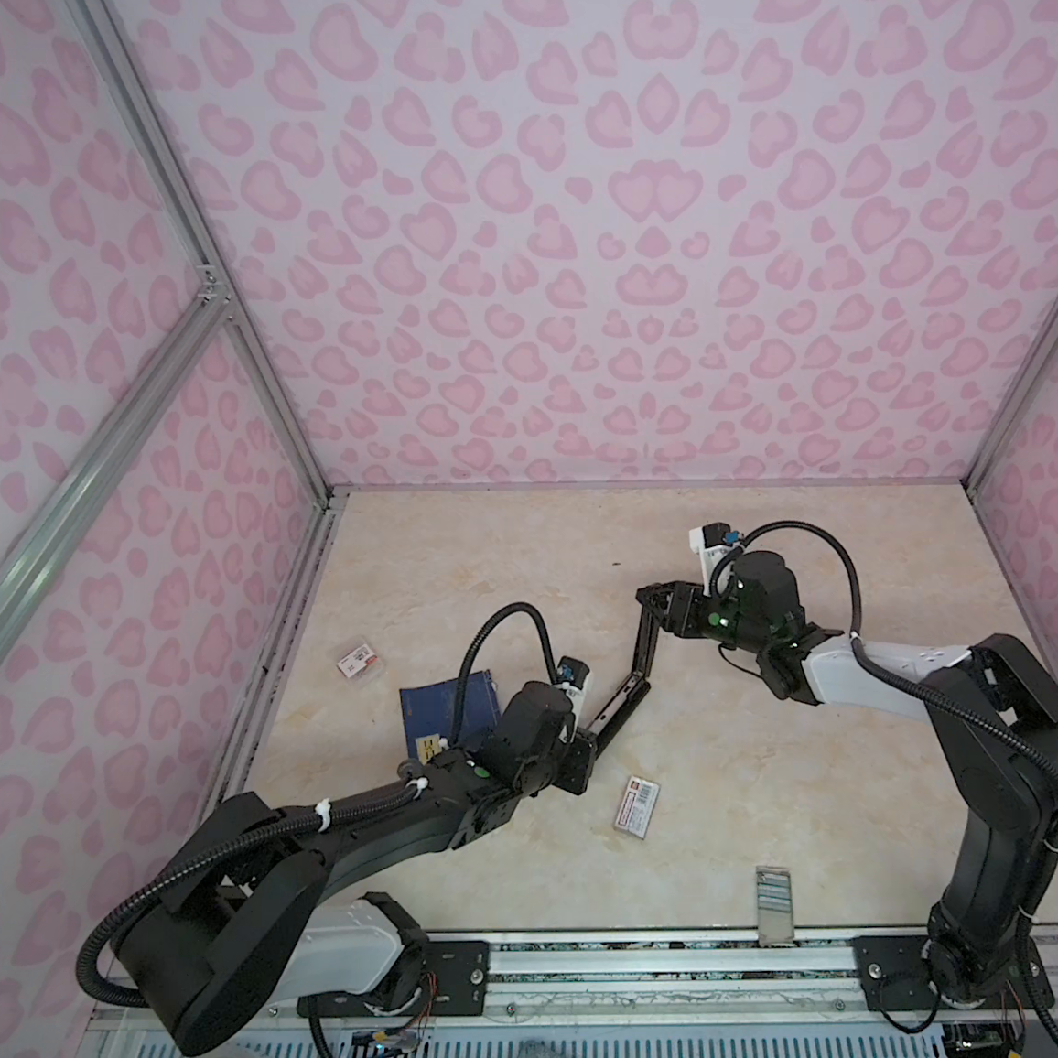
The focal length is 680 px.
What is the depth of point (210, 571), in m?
0.958
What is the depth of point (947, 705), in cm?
51.5
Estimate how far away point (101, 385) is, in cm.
75.6
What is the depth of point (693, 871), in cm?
82.5
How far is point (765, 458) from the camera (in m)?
1.233
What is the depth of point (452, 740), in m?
0.700
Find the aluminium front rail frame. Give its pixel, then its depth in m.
(584, 997), 0.738 m
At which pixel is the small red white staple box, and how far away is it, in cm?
(360, 659), 97.2 cm
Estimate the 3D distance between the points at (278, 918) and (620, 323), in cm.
85.4
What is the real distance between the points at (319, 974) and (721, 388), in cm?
92.0
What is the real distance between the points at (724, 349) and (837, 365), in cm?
18.6
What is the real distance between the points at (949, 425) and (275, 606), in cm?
117.5
